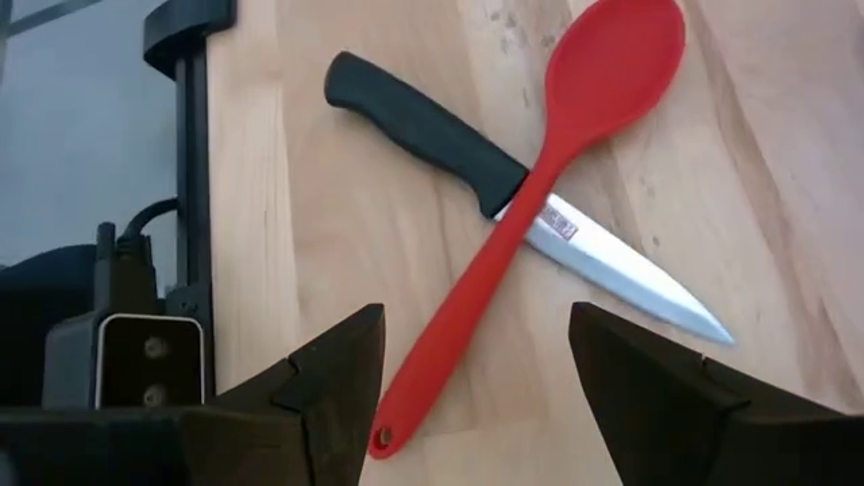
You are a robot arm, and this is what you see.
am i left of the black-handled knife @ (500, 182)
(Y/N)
Y

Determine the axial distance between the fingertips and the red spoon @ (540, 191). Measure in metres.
roughly 0.059 m

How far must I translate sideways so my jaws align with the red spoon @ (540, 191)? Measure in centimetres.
2.8 cm to the right

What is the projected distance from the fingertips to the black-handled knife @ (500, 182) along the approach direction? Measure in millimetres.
roughly 69 mm

